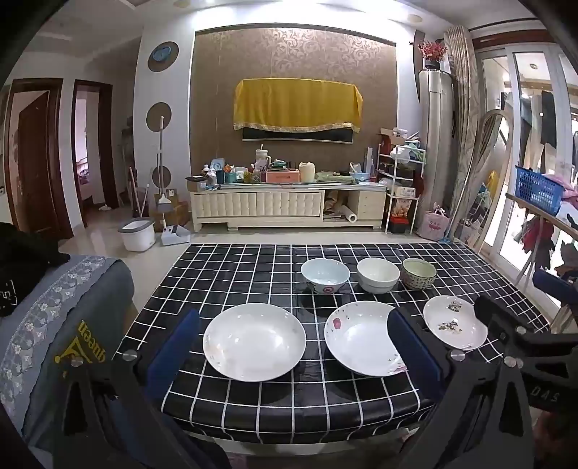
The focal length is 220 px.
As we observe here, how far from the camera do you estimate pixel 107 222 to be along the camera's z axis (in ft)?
6.968

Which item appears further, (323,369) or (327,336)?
(327,336)

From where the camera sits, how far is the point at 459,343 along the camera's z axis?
0.331 metres

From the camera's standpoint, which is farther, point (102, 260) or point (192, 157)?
point (192, 157)

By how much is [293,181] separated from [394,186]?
90.2cm

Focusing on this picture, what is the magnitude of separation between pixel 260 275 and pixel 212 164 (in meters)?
1.686

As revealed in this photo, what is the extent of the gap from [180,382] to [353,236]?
1.757m

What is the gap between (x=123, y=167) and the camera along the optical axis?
2603 millimetres

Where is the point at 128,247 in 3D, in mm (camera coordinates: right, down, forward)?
(-1337, 43, 1445)

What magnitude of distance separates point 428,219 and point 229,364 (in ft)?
6.793

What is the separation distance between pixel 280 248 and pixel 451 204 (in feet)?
6.640

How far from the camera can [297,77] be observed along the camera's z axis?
1651 mm

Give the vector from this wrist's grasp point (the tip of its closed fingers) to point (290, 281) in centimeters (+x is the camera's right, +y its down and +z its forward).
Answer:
(-0.3, 6.6, 42.8)

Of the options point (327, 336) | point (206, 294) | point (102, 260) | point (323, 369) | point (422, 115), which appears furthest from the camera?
point (422, 115)

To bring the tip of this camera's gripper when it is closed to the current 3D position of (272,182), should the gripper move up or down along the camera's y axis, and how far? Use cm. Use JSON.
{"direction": "up", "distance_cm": 51.7}

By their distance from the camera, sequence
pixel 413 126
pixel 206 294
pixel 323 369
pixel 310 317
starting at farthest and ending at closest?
pixel 413 126 → pixel 206 294 → pixel 310 317 → pixel 323 369

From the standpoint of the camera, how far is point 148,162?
6.048 feet

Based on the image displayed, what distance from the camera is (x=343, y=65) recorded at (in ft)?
5.259

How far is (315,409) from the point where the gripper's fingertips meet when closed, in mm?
250

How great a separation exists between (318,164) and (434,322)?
6.121 ft

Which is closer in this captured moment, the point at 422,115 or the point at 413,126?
the point at 422,115

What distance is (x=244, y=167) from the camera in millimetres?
1999

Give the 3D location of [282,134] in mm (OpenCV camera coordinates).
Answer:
(-88, -989, 1847)

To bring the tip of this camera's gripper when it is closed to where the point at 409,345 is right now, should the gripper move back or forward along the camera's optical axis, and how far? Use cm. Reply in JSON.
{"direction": "back", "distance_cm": 4.7}

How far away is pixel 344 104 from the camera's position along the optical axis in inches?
68.28

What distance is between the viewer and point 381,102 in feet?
5.828

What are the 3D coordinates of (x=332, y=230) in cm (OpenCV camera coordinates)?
(35.7, -10.4, 195.0)
